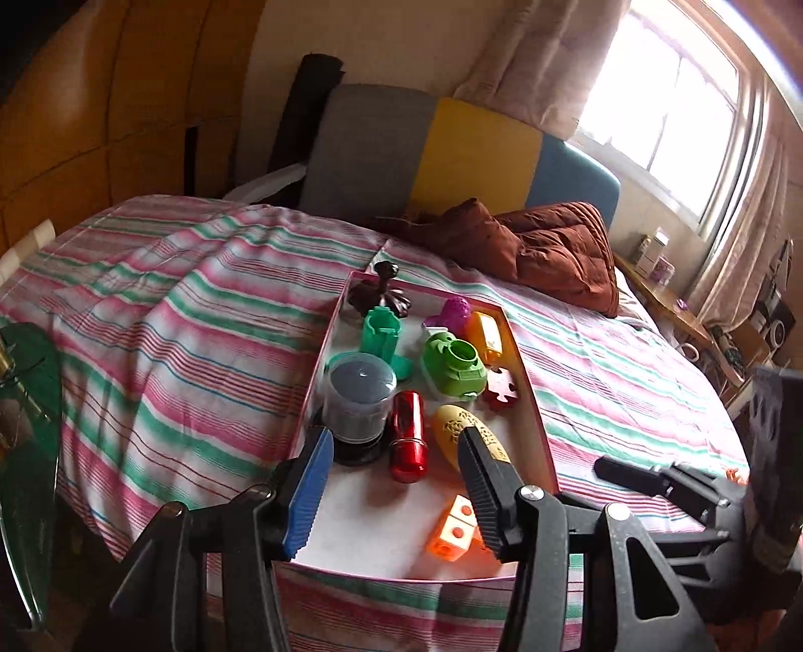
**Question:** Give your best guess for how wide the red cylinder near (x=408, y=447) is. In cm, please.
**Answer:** 2.2

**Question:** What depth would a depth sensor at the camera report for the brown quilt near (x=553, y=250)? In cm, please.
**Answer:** 53.1

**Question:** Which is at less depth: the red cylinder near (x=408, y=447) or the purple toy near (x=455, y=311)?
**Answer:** red cylinder

